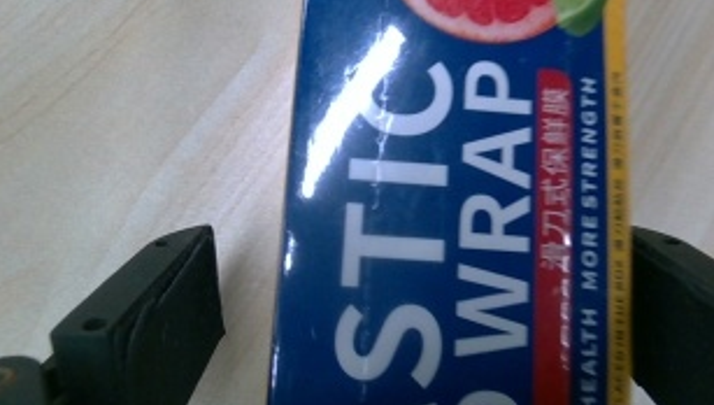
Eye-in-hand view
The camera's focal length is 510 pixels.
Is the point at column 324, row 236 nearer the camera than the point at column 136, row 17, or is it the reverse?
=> point at column 324, row 236
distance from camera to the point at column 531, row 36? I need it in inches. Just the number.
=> 3.2
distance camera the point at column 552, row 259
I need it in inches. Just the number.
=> 3.0
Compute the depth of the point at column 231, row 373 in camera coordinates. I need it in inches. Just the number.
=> 4.5
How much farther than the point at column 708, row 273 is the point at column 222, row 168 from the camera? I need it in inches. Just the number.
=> 2.0
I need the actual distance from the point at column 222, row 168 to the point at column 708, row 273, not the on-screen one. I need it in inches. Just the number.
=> 3.9
